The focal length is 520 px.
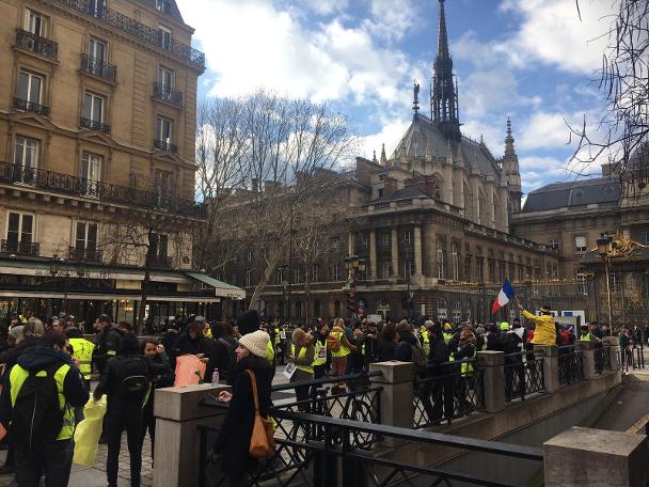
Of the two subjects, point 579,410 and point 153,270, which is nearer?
point 579,410

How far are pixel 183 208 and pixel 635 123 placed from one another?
86.8ft

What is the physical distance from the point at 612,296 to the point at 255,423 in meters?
28.7

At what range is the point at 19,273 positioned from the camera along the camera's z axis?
2133cm

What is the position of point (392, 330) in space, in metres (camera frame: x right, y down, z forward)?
(1.40, 1.80, 10.76)

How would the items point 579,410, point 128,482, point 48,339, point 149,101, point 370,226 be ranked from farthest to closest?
point 370,226 → point 149,101 → point 579,410 → point 128,482 → point 48,339

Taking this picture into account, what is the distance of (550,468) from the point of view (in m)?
3.35

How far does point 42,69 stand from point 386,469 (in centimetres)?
2557

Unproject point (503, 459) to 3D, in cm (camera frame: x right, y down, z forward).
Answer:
(383, 463, 1116)

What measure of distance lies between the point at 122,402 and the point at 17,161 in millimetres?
22243

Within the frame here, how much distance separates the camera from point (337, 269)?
58.0 m

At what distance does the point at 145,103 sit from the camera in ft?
97.4

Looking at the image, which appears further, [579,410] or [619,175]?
[579,410]

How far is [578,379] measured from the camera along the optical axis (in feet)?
50.8

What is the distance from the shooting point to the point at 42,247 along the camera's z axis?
24.4 metres

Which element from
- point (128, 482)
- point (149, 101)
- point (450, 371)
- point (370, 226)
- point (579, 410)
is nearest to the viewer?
point (128, 482)

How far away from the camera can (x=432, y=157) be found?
7069 centimetres

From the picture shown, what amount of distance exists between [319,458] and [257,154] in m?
30.2

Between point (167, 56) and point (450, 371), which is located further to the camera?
point (167, 56)

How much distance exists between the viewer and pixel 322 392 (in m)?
8.62

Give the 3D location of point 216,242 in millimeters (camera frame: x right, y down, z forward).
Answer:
(-7862, -39, 37812)

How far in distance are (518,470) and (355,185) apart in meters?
49.9

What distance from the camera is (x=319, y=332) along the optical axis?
44.5 ft
